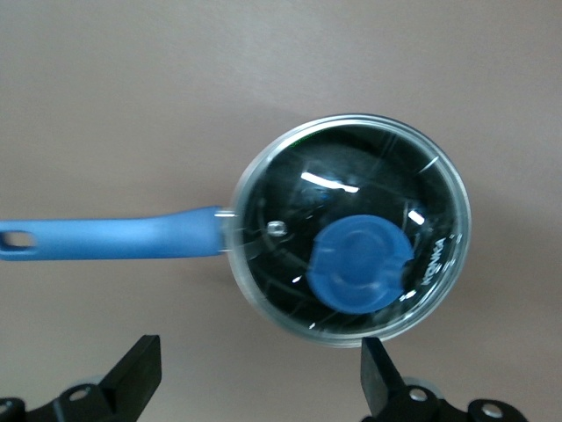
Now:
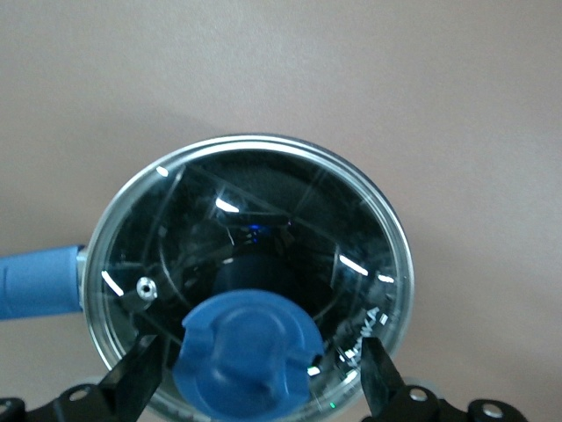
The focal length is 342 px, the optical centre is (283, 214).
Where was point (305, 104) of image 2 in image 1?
[370, 91]
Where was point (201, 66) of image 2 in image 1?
[288, 68]
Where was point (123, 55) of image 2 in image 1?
[229, 66]
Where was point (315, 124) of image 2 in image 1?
[379, 107]
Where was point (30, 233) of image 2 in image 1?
[161, 207]
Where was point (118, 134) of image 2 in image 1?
[226, 126]
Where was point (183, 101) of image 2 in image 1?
[275, 97]
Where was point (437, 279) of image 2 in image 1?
[488, 231]
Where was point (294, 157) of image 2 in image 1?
[375, 129]
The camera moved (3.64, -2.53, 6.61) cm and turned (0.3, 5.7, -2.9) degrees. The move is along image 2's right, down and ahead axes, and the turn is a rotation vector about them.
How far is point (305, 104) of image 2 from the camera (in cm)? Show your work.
In image 1: (370, 91)
Lens distortion: small
Without the rotation = (370, 91) rotated by (-0.3, -5.7, 2.9) degrees = (340, 99)
Shift in x = 340 - 305 = 35 px
Pixels from centre = 340 - 283 = 57 px
Depth = (focal length * move right - pixels from centre * move ahead) / shift = (342 * 3.64 - 57 * 6.61) / 35 = (1244.88 - 376.77) / 35 = 868.11 / 35 = 24.8 cm
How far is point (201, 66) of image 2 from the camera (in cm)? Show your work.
In image 1: (288, 68)
Lens distortion: small
Without the rotation = (288, 68) rotated by (-0.3, -5.7, 2.9) degrees = (261, 69)
Shift in x = 261 - 201 = 60 px
Pixels from centre = 261 - 283 = -22 px
Depth = (focal length * move right - pixels from centre * move ahead) / shift = (342 * 3.64 - (-22) * 6.61) / 60 = (1244.88 - (-145.42)) / 60 = 1390.3 / 60 = 23.2 cm
